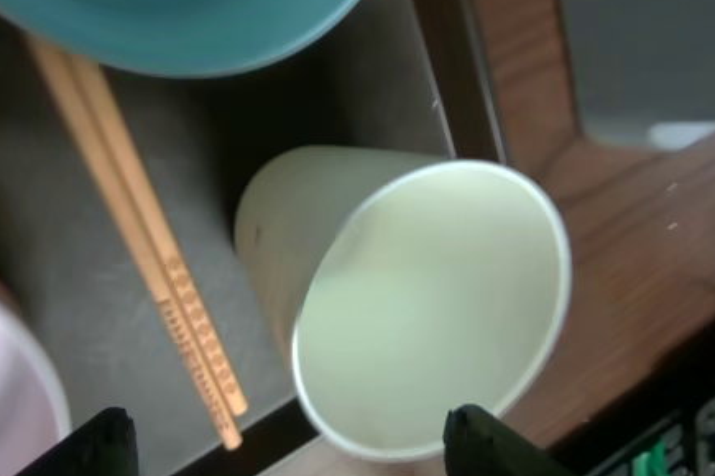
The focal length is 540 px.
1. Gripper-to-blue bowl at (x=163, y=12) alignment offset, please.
Adjust 0.03 m left and 0.07 m up.
